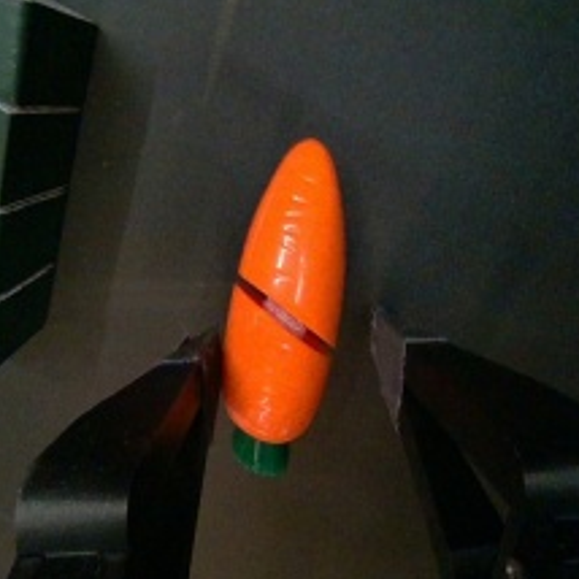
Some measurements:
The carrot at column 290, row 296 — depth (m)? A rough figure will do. 0.12 m.
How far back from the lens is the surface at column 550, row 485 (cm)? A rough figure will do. 7 cm.
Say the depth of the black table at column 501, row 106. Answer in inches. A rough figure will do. 5 in.
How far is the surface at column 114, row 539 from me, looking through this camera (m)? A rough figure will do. 0.07 m.
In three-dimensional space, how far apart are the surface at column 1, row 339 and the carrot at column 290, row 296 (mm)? 93 mm.
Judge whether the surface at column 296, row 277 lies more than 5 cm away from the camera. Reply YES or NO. YES.
